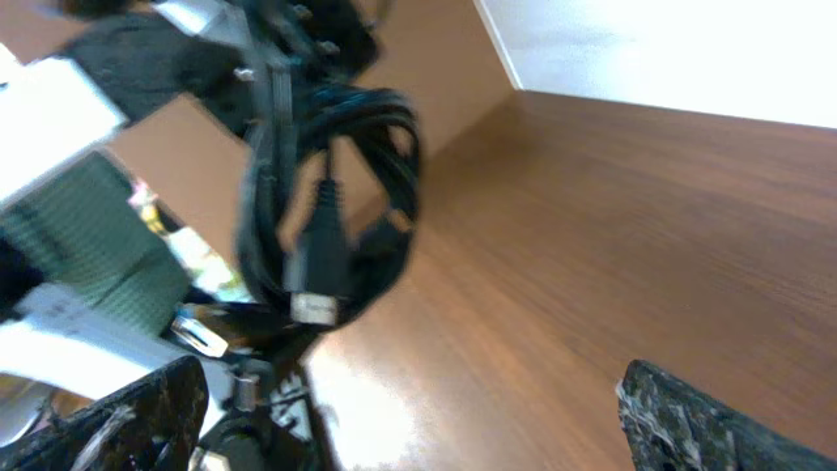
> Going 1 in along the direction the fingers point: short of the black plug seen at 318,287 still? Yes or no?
Yes.
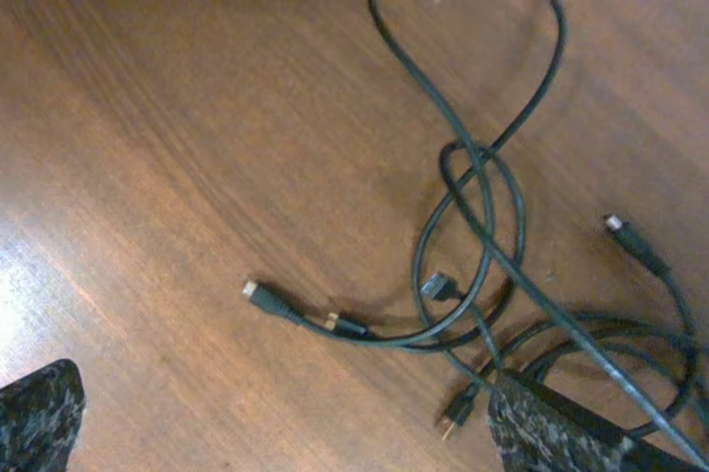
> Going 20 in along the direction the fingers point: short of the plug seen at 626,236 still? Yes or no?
No.
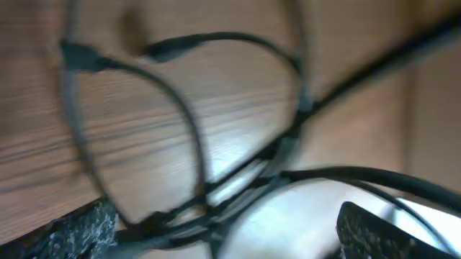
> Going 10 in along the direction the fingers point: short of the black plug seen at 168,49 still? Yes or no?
No.
